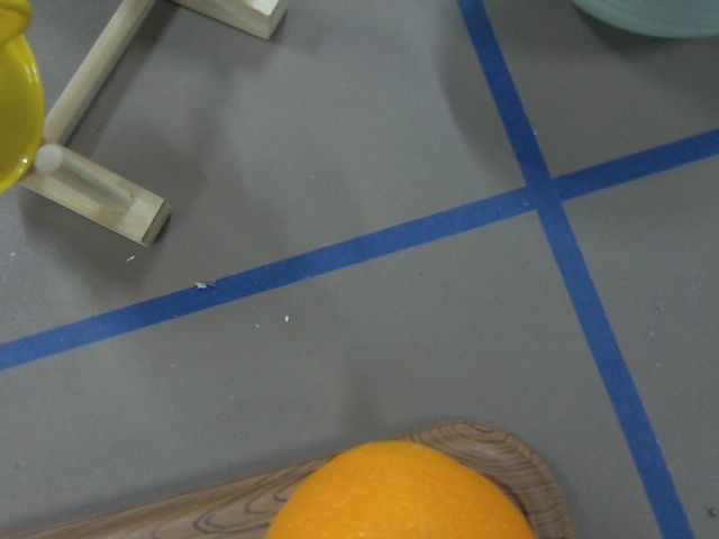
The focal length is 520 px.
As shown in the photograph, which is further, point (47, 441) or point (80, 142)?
point (80, 142)

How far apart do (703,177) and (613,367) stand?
0.081 metres

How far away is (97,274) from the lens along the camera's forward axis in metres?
0.204

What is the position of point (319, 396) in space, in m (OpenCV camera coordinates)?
(-0.014, 0.045, 0.189)

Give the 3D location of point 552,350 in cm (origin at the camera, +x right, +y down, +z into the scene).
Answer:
(6.9, 2.8, 18.7)

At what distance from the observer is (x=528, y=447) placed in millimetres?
176

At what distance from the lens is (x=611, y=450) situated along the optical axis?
0.586ft

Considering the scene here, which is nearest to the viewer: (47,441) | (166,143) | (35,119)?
(35,119)

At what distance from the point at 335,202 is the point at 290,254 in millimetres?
27

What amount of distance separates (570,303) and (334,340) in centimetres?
8.7

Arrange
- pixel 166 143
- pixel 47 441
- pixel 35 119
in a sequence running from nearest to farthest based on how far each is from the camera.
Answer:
pixel 35 119 → pixel 47 441 → pixel 166 143

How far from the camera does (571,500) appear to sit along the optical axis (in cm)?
17.6

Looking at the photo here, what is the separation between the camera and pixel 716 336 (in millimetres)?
184

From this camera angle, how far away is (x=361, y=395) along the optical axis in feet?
0.616

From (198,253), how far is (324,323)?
0.187ft

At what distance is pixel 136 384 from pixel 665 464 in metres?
0.189

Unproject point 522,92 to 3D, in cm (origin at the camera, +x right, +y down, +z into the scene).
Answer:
(6.5, -7.1, 20.8)

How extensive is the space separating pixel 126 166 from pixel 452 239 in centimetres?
13.4

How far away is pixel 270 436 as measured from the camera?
18.7 cm

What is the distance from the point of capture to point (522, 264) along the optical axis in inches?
7.63

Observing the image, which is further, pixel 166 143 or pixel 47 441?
pixel 166 143

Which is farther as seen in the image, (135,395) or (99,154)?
(99,154)

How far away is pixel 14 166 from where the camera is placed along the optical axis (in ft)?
0.571
